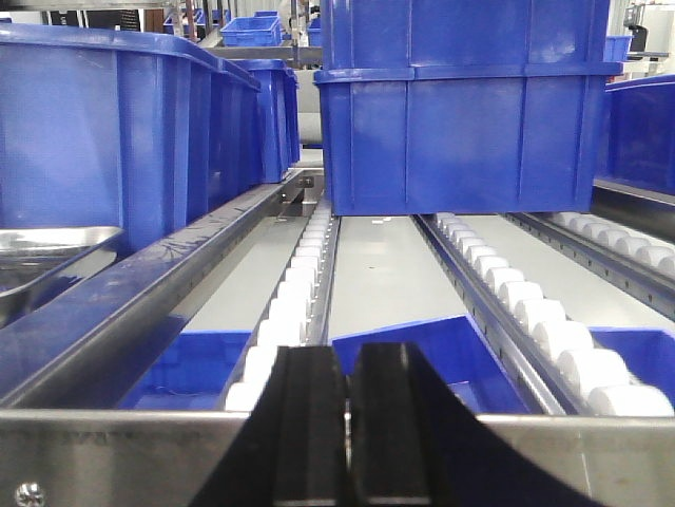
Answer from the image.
how long is the blue bin at <463, 128>
(in centimeters)
Answer:
About 33.3 cm
Let's figure out how wide the blue bin at <463, 128> is. (in centimeters)
Answer:
About 17.2 cm
Tell me which of the silver tray at <52, 247> and the blue bin at <463, 128> sits nearer to the lens.
Answer:
The silver tray
depth from camera for the shelf rail at <127, 454>
(in centimeters)
Answer:
About 15.8 cm
I'd like to know the distance between the blue bin at <463, 128> and the silver tray at <52, 247>. (in centimeters)
Answer:
About 45.3 cm
